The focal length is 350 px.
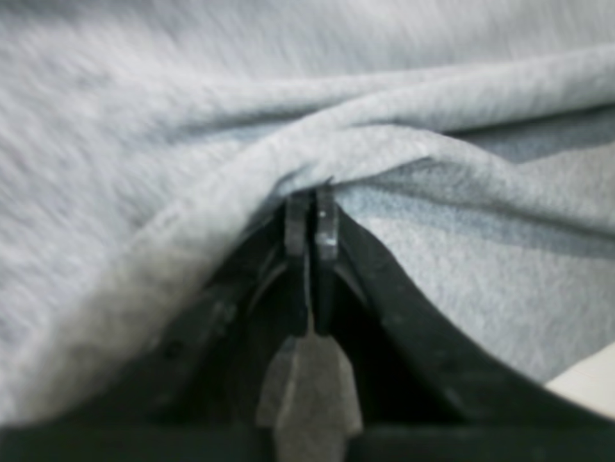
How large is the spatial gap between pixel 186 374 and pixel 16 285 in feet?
0.237

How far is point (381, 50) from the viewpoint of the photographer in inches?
4.83

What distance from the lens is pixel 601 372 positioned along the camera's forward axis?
172 millimetres

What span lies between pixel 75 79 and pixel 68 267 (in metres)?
0.052

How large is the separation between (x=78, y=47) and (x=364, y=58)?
0.086m

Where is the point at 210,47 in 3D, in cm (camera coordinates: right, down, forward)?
(-2.9, -5.5, 10.6)

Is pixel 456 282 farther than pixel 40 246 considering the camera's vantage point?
Yes

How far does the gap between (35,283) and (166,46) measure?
0.077 meters

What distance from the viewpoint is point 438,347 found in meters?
0.060

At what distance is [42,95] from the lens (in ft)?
0.308

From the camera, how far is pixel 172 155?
0.104 m

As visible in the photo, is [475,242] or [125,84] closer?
[125,84]

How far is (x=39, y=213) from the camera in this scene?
0.097 m

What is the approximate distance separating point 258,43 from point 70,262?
0.086 metres

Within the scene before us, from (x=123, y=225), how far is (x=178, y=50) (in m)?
0.054

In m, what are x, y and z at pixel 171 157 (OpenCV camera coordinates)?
(-0.040, -0.022, 0.104)

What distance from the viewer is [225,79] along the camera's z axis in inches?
4.25

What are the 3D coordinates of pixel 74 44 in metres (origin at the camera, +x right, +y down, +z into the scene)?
(-0.062, -0.050, 0.094)

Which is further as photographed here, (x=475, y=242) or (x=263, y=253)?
(x=475, y=242)

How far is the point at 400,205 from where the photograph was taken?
12.7 cm

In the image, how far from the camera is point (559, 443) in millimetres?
38
